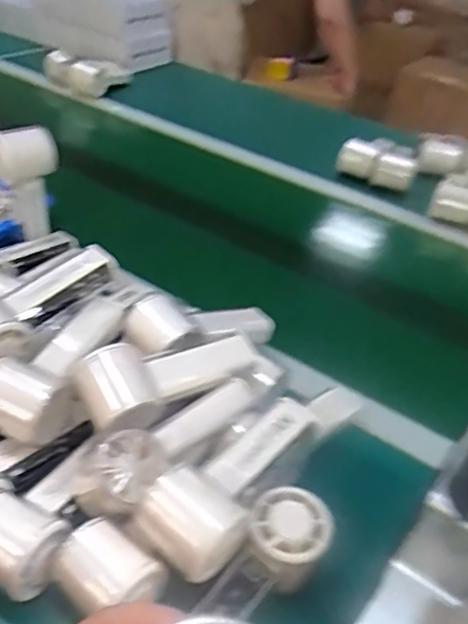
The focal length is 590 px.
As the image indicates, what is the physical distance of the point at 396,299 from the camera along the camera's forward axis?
3.508 feet

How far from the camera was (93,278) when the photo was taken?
0.522 meters

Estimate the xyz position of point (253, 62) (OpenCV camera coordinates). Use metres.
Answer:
(0.071, -0.922, 2.244)

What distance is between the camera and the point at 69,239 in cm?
70.9

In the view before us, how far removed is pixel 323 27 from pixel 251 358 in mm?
1801

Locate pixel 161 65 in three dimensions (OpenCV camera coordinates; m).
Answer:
(-0.176, -0.598, 1.456)

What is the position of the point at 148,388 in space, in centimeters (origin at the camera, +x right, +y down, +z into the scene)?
(-6.9, 6.2, 47.4)

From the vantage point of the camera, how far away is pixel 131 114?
1234mm

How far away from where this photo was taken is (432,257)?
39.59 inches

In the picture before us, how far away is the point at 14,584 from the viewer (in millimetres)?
376

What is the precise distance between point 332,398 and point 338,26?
1.829m

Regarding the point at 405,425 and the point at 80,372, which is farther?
the point at 405,425

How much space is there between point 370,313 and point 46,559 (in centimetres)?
82.4

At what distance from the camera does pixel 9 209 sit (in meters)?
0.757

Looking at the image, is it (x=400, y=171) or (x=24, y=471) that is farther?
(x=400, y=171)

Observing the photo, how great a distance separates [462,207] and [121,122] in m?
0.742

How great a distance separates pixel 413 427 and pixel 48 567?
0.364 m

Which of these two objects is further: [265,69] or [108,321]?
[265,69]

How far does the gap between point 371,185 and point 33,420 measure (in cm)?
76.4

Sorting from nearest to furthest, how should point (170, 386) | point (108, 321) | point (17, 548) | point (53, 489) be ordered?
point (17, 548), point (53, 489), point (170, 386), point (108, 321)

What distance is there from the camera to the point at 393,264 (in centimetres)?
104.3

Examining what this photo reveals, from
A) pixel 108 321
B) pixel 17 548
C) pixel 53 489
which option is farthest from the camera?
pixel 108 321

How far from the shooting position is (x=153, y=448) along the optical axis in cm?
42.4
